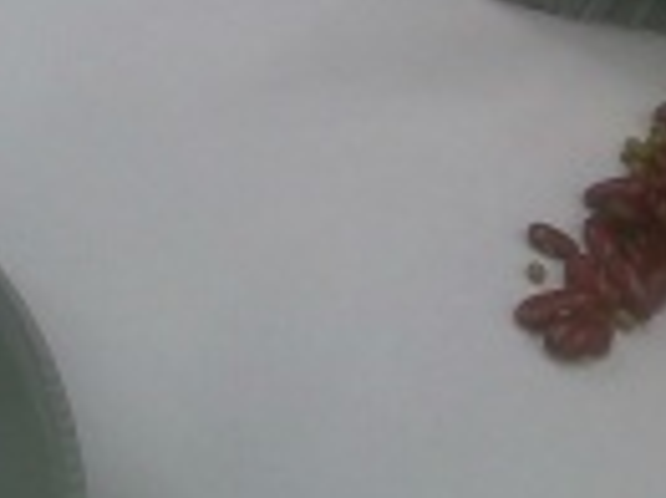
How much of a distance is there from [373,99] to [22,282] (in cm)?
10.8

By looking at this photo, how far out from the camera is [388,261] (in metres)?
0.248

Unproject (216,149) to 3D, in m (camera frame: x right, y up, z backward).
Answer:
(-0.029, 0.024, -0.265)

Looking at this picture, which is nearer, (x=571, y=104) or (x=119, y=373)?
(x=119, y=373)

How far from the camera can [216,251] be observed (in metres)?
0.241

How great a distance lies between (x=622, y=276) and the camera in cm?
25.3

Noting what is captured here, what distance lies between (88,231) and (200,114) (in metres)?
0.050

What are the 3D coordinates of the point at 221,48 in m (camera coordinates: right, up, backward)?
(-0.031, 0.054, -0.294)

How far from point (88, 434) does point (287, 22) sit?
14.5 centimetres

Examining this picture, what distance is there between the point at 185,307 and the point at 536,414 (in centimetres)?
7.2

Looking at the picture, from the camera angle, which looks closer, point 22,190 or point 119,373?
point 119,373

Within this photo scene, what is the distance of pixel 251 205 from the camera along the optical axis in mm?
253

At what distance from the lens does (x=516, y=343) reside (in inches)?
9.38

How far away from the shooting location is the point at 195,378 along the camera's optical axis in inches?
8.53

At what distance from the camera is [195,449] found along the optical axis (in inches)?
8.11

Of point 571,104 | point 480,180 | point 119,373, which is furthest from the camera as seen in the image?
point 571,104

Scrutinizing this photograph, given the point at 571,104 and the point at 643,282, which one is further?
the point at 571,104

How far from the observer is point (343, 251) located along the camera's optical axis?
9.74 inches

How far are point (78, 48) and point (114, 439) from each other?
122 mm

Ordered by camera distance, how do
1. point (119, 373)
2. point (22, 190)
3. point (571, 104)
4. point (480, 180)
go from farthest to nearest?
point (571, 104)
point (480, 180)
point (22, 190)
point (119, 373)

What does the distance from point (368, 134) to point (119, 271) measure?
0.078m

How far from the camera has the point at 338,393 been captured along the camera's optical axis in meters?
0.220

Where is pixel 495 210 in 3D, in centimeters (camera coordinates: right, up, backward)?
(3.7, 0.9, -26.5)
